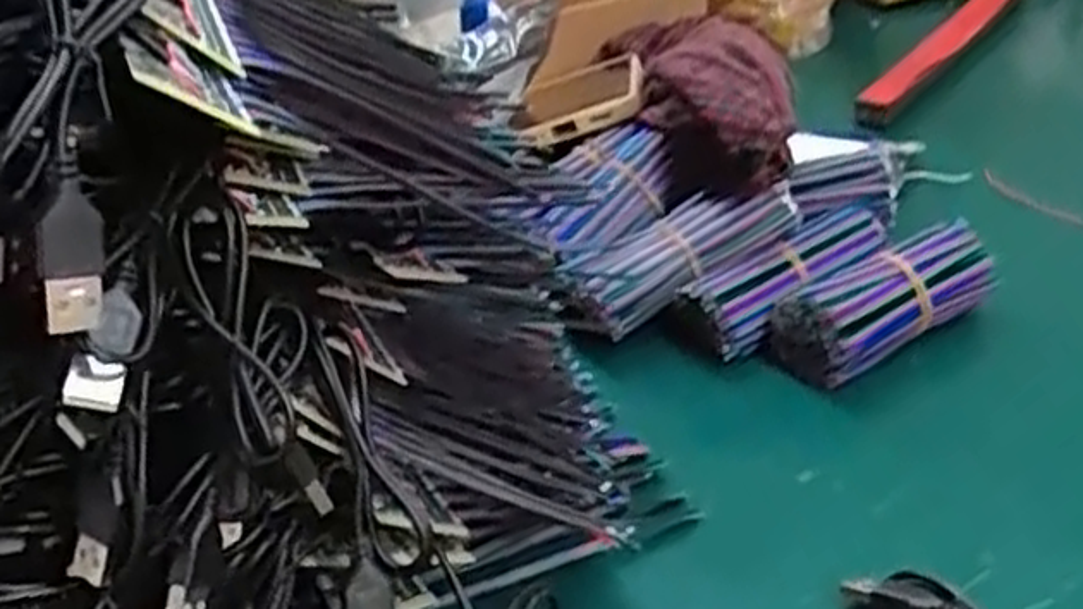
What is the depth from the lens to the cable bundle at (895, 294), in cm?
50.7
